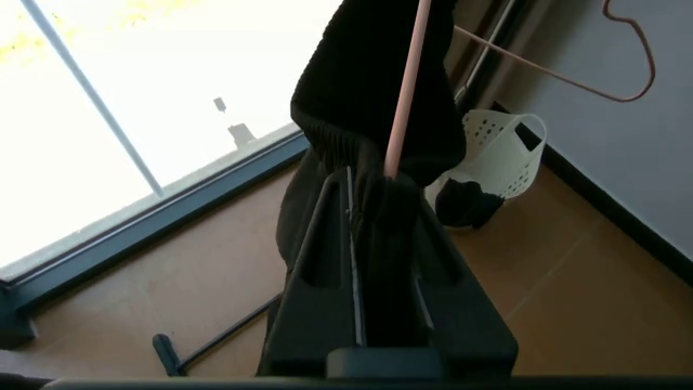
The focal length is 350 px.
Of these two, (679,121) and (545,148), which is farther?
(545,148)

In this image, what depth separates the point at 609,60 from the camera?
1246 millimetres

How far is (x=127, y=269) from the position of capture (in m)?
1.265

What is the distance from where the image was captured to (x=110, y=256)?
124.0 cm

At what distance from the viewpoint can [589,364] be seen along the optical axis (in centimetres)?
120.5

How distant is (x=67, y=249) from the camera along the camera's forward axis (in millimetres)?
1228

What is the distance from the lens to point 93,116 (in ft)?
3.429

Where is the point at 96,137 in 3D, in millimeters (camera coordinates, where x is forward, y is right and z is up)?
(1096, -772, 181)

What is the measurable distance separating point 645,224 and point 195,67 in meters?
1.803

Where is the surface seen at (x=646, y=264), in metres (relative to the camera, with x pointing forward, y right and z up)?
(1.422, 1.244, -0.287)

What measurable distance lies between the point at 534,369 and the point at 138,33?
1.608 meters

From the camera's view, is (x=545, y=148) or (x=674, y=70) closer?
(x=674, y=70)

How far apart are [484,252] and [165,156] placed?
128.2cm

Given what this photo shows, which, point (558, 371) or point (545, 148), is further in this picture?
point (545, 148)

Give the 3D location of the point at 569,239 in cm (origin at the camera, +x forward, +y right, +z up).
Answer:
(145.9, 94.5, -18.9)

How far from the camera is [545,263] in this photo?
139.4 centimetres

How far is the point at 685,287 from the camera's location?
1.377 metres

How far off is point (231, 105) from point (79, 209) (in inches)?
25.57

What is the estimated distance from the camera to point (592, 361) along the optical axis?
3.975ft

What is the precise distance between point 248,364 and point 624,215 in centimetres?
158.3

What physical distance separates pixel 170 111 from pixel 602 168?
1688 mm
